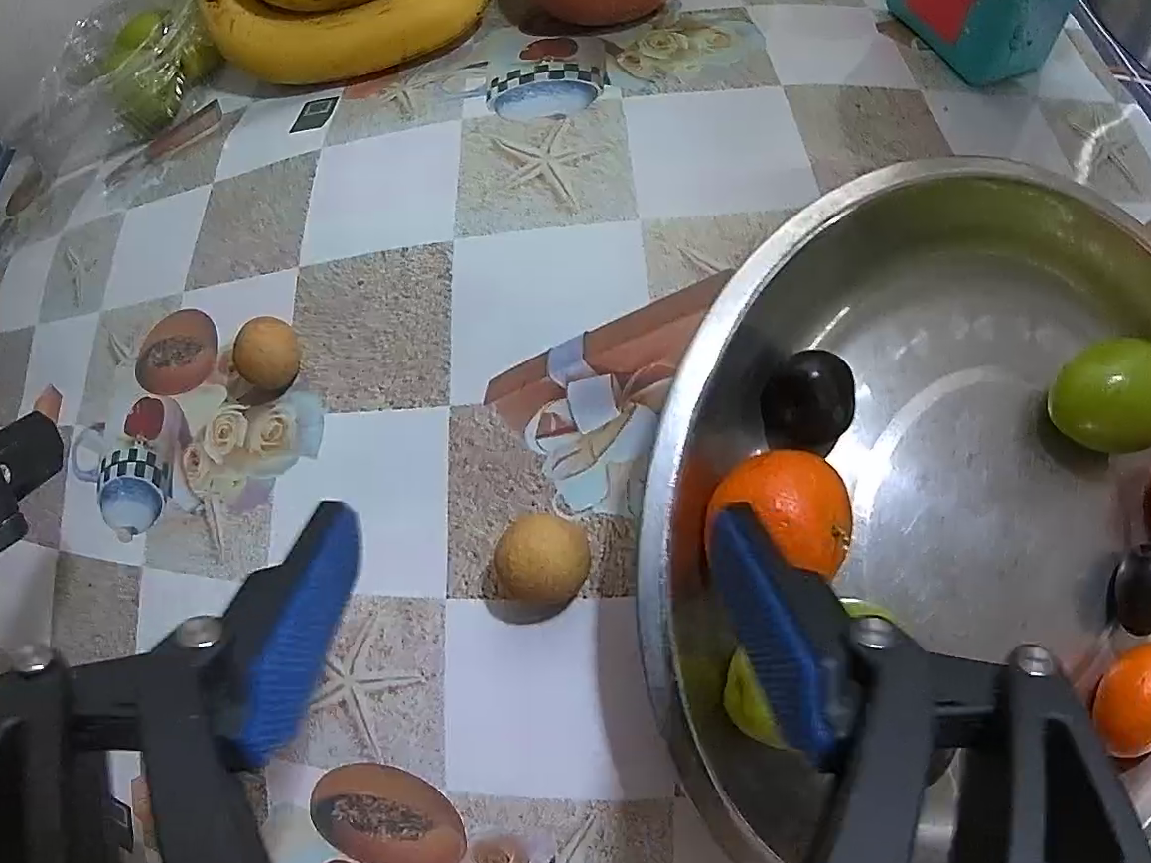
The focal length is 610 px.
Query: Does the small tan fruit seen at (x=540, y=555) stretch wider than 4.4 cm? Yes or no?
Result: no
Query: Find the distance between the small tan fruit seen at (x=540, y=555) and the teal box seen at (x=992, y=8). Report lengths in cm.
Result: around 26.2 cm
